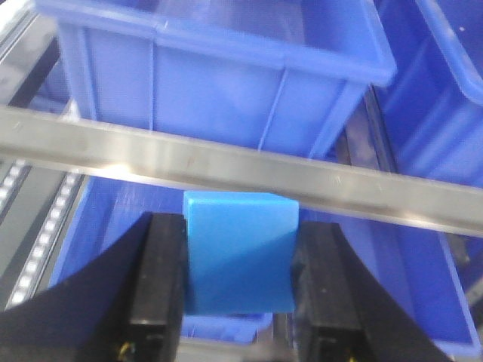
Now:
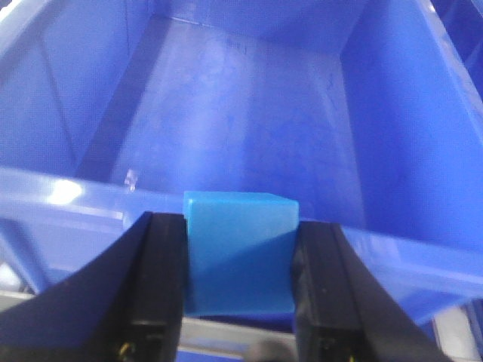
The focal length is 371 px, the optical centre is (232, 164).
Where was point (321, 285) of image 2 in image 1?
on the gripper
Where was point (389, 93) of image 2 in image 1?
[326, 11]
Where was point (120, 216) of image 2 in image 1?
[155, 20]
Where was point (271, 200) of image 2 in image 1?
moved
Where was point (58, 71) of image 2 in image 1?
out of view
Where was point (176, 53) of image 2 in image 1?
out of view
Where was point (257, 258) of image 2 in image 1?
moved
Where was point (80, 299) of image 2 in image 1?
on the gripper
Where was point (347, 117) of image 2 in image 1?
[303, 40]
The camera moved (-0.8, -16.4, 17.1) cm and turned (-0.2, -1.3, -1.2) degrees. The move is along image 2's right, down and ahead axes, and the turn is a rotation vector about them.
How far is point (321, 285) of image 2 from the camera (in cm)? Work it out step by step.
Same point in image 1: it moves with the camera, so can't triangulate
Depth by eye ≈ 8.3 cm
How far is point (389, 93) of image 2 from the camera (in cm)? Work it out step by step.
Same point in image 1: (326, 11)
Lens distortion: small
Without the rotation = (326, 11) rotated by (0.2, 1.3, 1.2) degrees = (338, 11)
Disparity in y = 11 - 93 = -82 px
Pixels from centre = 11 - 164 = -153 px
Depth = (focal length · move down - pixels from centre · move ahead) / disparity = (371 · (-16.4) - (-153) · 17.1) / (-82) = (-6084.4 - (-2616.3)) / (-82) = -3468.1 / (-82) = 42.3 cm
